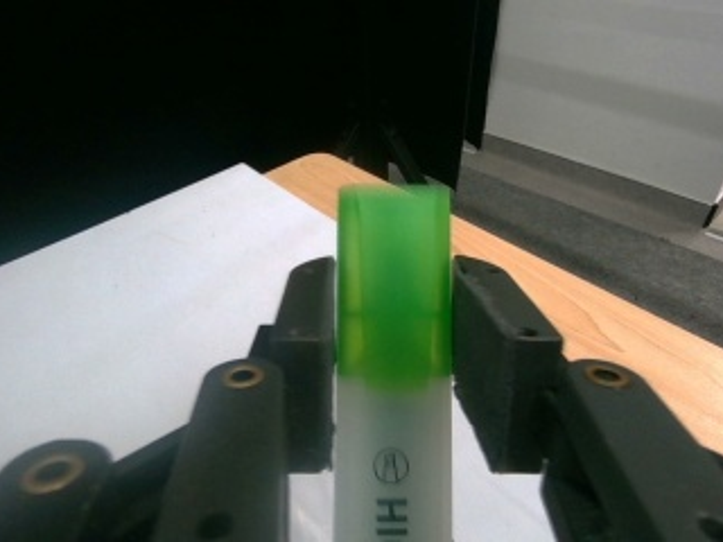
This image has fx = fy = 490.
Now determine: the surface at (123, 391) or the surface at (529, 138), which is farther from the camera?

Comparing the surface at (123, 391) with the surface at (529, 138), the object at greater depth is the surface at (529, 138).

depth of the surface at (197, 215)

Seen from the camera, the surface at (197, 215) lies at a depth of 0.426 m.

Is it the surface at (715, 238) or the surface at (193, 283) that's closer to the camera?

Between the surface at (193, 283) and the surface at (715, 238), the nearer to the camera turns out to be the surface at (193, 283).

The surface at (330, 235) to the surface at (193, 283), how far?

Measured point to point, the surface at (330, 235) and the surface at (193, 283) are 0.112 m apart.

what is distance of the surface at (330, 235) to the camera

The surface at (330, 235) lies at roughly 0.396 m from the camera.

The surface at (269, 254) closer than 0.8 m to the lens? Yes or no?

yes

